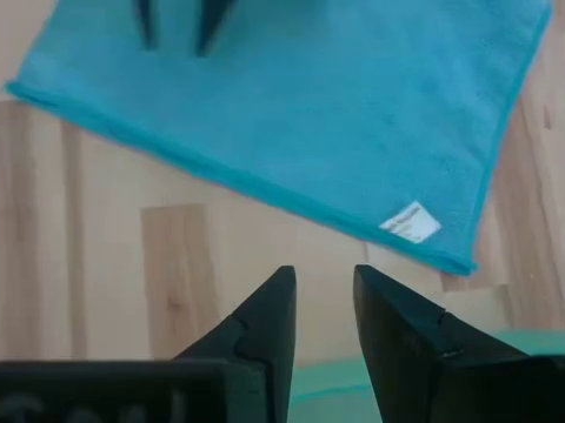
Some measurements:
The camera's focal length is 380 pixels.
Query: Which one is less deep in the scene, the point at <38, 303> or the point at <365, 280>?
Result: In this photo, of the point at <38, 303> and the point at <365, 280>, the one closer to the camera is the point at <365, 280>.
Query: distance from camera to the point at <446, 227>? A rough figure will do.
Result: In this image, the depth of the point at <446, 227> is roughly 24 centimetres.
Query: Where along the depth axis is the point at <399, 24>, counting from the camera? A rough figure will do.
Result: The range from the camera to the point at <399, 24> is 25 centimetres.
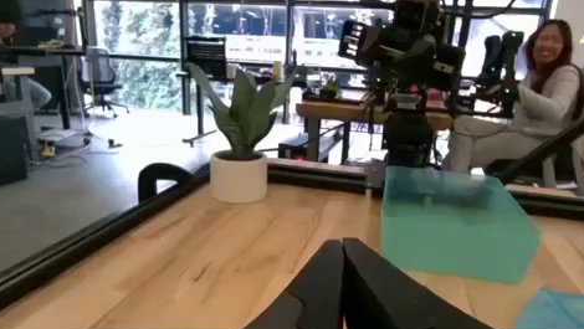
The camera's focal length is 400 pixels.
Query: Which one is less deep in the scene, the point at <496, 303> or the point at <347, 52>?
Result: In this photo, of the point at <496, 303> and the point at <347, 52>, the one closer to the camera is the point at <496, 303>.
Query: distance from camera to the point at <211, 250>? A rough figure will do.
Result: In this image, the depth of the point at <211, 250> is roughly 52 centimetres.
Query: Where along the depth axis is the point at <398, 253>, counting from the camera? A rough figure will do.
Result: The range from the camera to the point at <398, 253> is 51 centimetres.
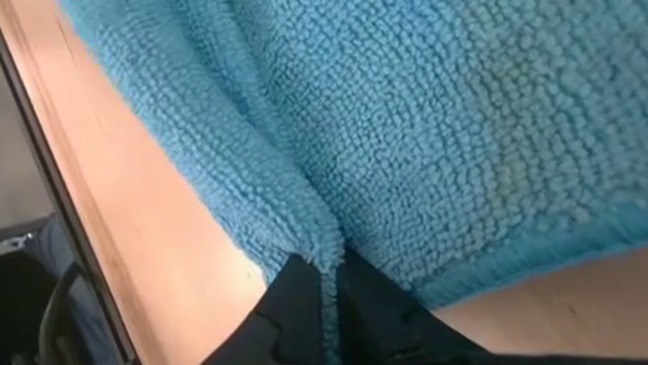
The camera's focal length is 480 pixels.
Query: Which one is less deep in the scene, the point at <566, 129> or the point at <185, 151>?
Result: In this photo, of the point at <566, 129> and the point at <185, 151>, the one closer to the camera is the point at <566, 129>.
Query: distance from camera to the point at <348, 2>? A rough figure will do.
Result: In this image, the depth of the point at <348, 2> is roughly 10 centimetres.
Query: Where along the depth axis is the point at <464, 82>, counting from the camera? A rough figure will do.
Result: The range from the camera to the point at <464, 82> is 9 centimetres.
